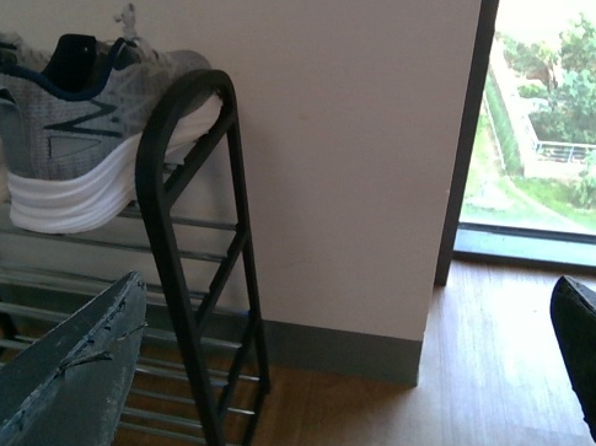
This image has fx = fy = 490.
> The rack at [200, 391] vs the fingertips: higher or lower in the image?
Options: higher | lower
lower
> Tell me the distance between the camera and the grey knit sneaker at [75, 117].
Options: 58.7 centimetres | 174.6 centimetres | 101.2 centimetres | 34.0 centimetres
34.0 centimetres
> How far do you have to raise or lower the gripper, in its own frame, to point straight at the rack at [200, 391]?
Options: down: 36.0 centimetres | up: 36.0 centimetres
down: 36.0 centimetres
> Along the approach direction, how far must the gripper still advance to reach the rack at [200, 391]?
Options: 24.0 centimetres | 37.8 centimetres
24.0 centimetres
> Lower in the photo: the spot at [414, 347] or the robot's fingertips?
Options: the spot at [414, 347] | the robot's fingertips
the spot at [414, 347]
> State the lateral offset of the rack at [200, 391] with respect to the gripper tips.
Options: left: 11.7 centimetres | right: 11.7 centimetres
left: 11.7 centimetres
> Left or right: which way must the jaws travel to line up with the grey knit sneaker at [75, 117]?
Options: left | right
left
